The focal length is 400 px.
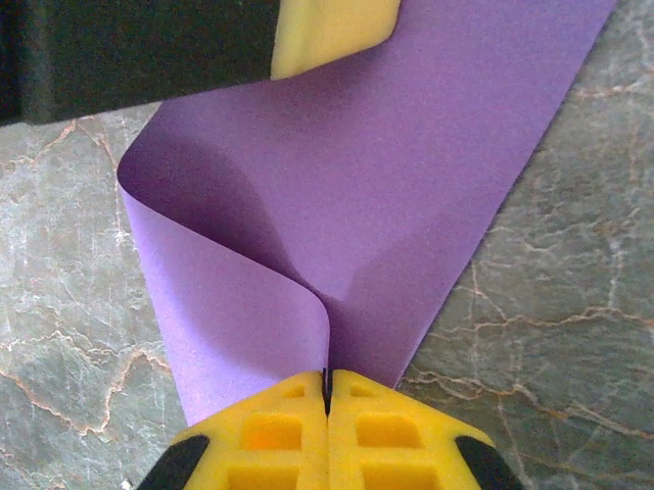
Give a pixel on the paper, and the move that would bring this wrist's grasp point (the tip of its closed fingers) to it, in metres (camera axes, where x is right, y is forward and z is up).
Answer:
(388, 194), offset (0.012, -0.007, 0.045)

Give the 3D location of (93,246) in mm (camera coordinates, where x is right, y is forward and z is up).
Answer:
(-91, 151, -2)

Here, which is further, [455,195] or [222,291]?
[222,291]

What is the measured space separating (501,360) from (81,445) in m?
0.172

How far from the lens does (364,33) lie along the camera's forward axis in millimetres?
73

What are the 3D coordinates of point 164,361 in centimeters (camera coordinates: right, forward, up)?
(-5.6, 13.3, -4.0)

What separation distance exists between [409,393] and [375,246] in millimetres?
34

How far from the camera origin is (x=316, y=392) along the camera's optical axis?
0.259 feet

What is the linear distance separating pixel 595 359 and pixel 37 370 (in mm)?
214

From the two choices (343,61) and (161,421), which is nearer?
(343,61)

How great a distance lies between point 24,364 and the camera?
186 millimetres

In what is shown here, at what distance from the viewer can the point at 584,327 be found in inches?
2.84

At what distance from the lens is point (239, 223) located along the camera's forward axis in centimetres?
10.8

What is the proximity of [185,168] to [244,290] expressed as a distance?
42mm

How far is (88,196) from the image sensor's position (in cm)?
15.1

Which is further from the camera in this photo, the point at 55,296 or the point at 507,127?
the point at 55,296

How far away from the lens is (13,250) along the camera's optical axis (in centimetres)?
18.5

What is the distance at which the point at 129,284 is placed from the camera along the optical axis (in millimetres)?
141
